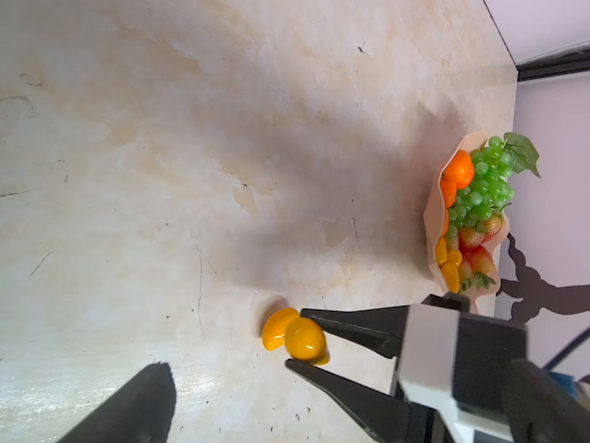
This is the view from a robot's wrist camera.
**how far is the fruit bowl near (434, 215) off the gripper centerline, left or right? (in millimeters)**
About 122 millimeters right.

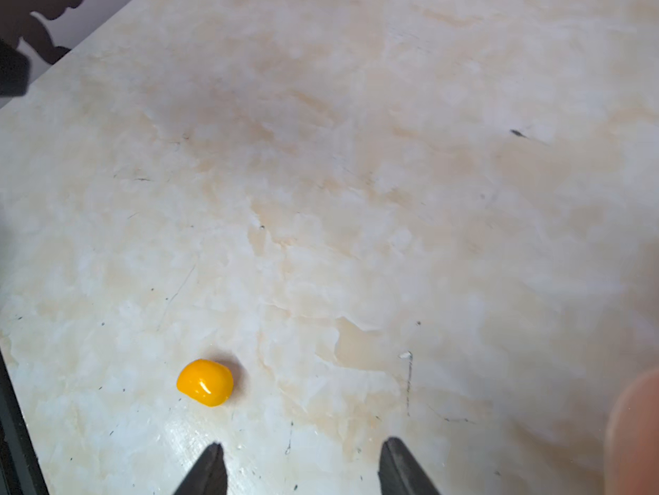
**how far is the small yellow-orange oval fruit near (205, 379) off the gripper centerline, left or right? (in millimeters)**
About 66 millimeters left.

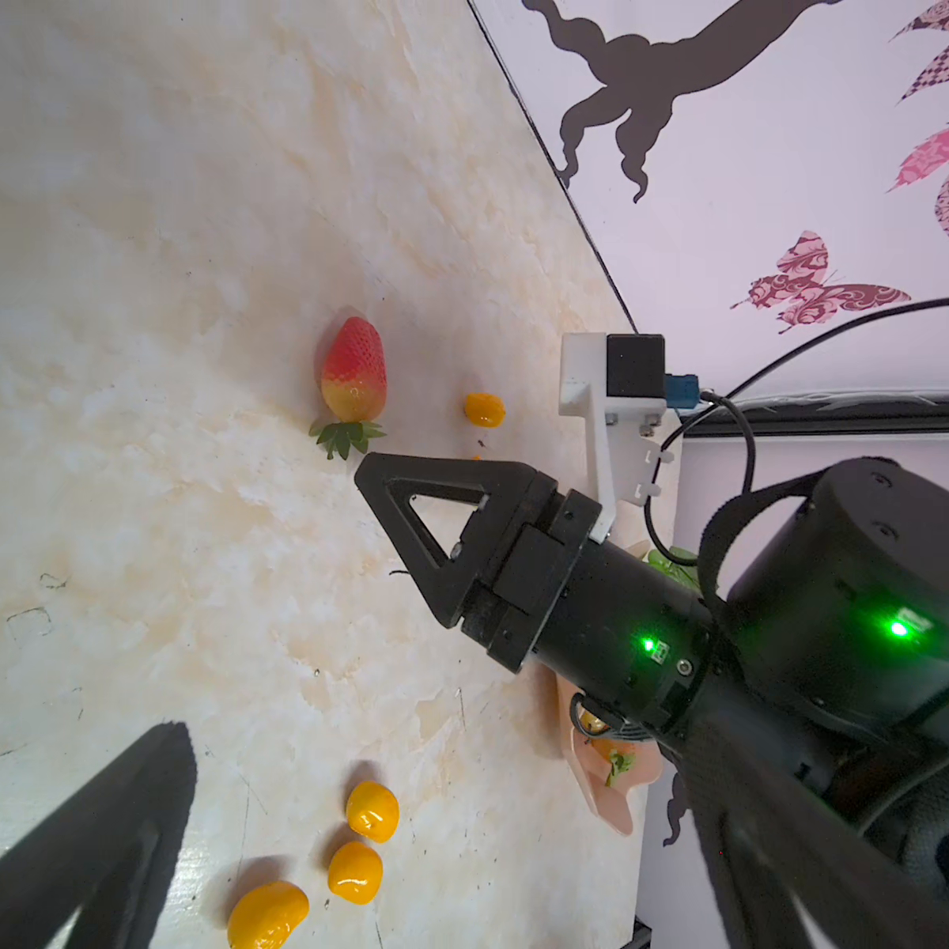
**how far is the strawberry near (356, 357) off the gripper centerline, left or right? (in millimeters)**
About 40 millimeters left.

